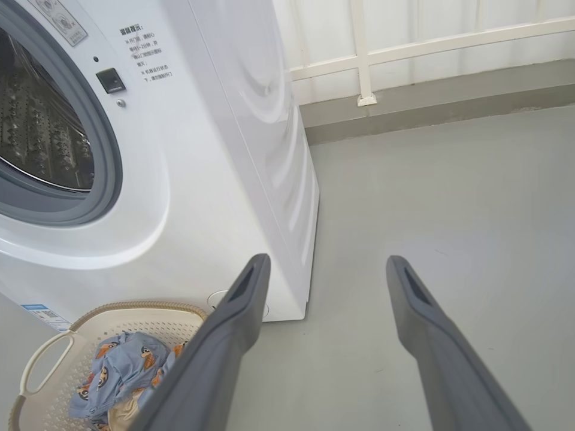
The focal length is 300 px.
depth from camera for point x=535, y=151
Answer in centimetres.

I'd estimate 72.2 centimetres.

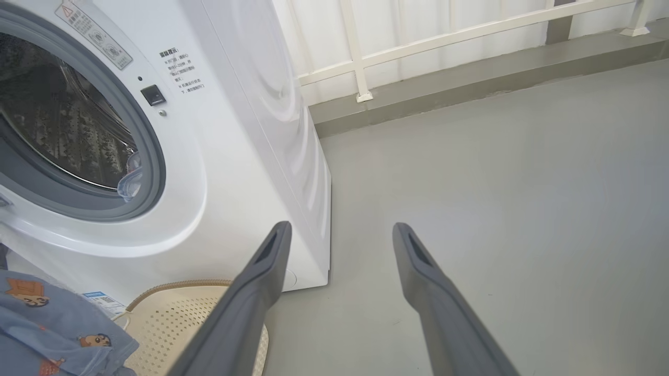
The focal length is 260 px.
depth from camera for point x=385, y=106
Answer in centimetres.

I'd estimate 104.7 centimetres.

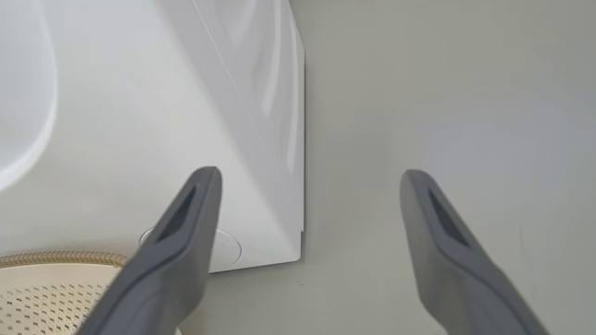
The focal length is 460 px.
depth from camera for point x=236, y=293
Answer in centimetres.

I'd estimate 53.9 centimetres.

